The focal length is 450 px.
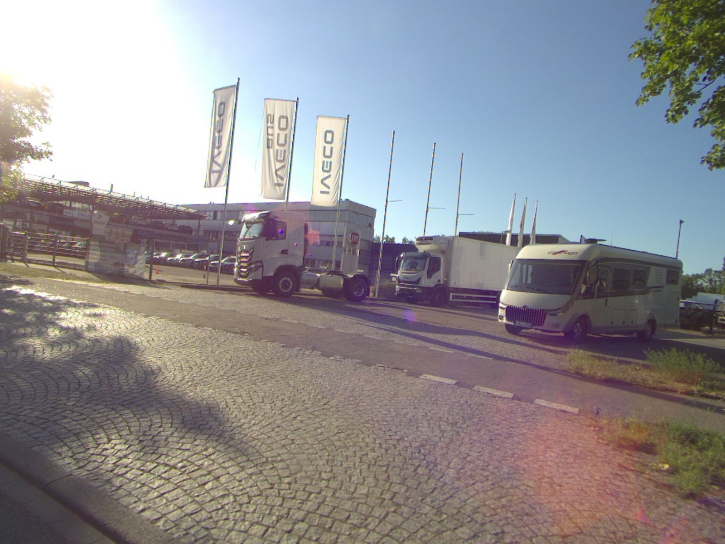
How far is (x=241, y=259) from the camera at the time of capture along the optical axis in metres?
18.8

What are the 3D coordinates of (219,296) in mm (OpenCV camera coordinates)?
(-5213, 850, 16081)

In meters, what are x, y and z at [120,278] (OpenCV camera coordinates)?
(-10.92, 0.29, 19.62)

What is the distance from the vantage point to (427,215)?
87.8ft

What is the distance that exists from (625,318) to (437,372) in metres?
9.49

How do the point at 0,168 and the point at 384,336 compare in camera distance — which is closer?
the point at 384,336

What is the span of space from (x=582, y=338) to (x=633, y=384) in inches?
205

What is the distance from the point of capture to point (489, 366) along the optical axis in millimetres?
7537

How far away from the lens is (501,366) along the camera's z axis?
7.77 m

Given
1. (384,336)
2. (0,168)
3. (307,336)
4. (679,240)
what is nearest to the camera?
(307,336)

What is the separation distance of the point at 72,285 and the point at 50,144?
924 cm

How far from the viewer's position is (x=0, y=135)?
18.4m

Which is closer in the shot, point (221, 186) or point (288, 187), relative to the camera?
point (221, 186)

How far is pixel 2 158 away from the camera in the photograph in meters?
19.3

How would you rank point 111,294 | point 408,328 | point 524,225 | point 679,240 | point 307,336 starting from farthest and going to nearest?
point 679,240
point 524,225
point 111,294
point 408,328
point 307,336

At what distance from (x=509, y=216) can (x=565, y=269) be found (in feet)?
64.4

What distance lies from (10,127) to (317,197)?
14.2 metres

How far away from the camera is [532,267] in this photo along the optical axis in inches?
567

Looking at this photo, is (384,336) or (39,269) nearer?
(384,336)

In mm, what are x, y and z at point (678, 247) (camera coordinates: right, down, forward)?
(34722, -2562, 51245)

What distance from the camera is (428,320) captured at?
1496 cm

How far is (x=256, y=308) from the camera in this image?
12709 mm

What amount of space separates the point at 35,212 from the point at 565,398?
6548cm
